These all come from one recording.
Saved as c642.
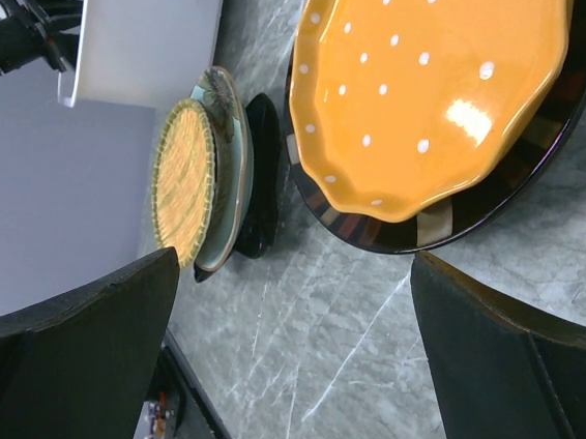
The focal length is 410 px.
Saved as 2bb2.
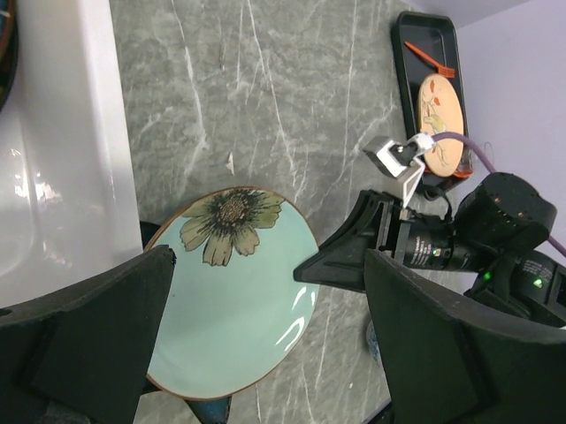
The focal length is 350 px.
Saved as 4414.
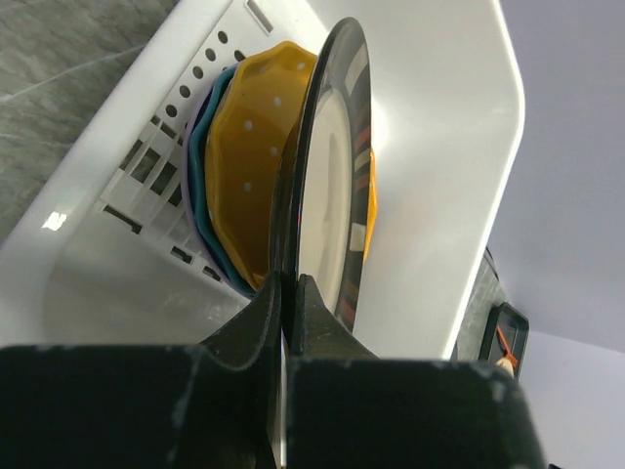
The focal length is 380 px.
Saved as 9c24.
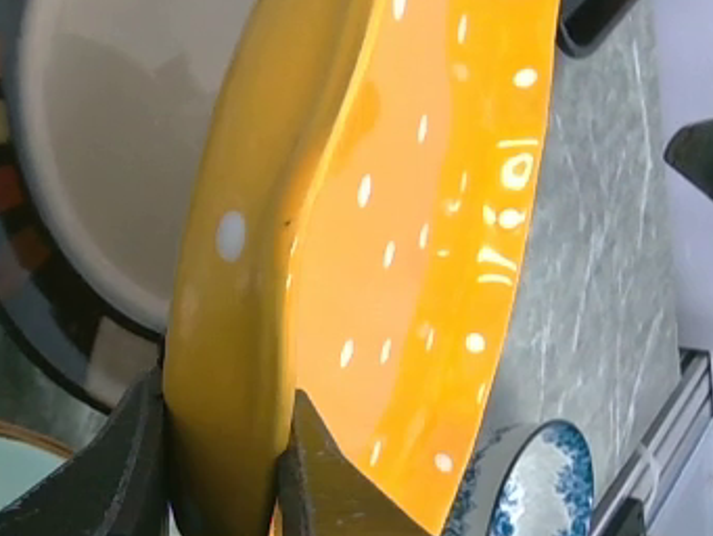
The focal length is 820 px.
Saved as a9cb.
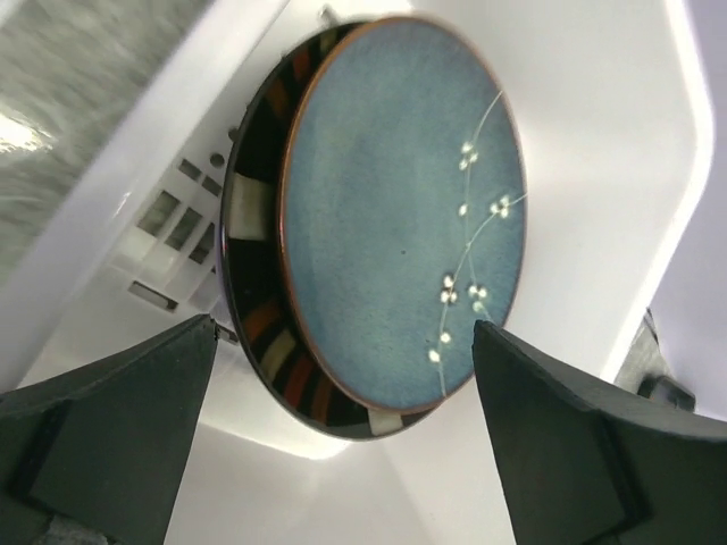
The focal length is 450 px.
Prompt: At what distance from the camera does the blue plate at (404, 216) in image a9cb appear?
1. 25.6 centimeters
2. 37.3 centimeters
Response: 1

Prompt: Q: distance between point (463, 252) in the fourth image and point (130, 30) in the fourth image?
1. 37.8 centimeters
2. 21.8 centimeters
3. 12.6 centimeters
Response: 3

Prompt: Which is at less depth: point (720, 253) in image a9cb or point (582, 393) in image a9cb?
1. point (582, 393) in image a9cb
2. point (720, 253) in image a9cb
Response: 1

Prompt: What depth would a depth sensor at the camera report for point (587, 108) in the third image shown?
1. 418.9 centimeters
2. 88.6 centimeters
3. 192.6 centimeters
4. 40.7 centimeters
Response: 4

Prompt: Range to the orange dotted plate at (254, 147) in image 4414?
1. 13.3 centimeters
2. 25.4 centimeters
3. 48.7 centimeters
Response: 2

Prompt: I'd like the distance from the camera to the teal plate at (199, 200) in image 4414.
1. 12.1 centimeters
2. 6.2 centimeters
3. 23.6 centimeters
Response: 3

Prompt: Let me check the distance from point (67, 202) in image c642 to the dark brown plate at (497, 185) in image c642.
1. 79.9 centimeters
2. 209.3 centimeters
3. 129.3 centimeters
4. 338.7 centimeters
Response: 1

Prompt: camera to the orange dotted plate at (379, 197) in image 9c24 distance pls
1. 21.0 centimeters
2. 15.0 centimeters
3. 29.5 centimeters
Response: 1

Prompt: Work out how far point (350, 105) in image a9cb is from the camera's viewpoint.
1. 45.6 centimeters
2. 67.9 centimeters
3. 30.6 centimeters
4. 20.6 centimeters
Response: 4

